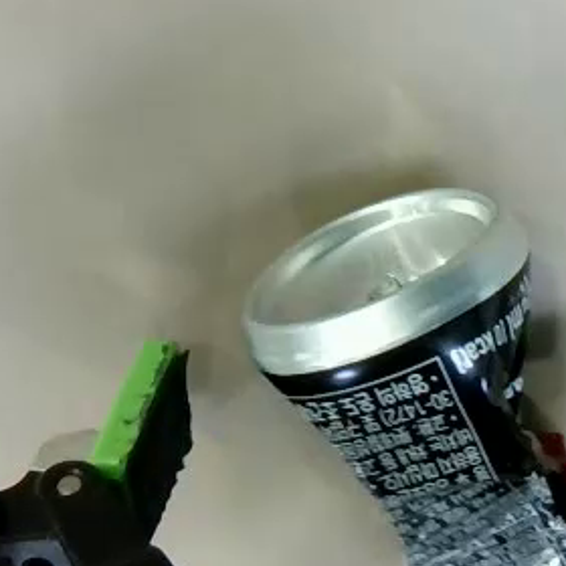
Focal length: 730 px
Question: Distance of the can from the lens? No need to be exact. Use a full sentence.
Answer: The can has a depth from the camera of 11 cm.

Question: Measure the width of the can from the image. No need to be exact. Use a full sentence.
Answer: Width-wise, the can comes in at 5 cm.

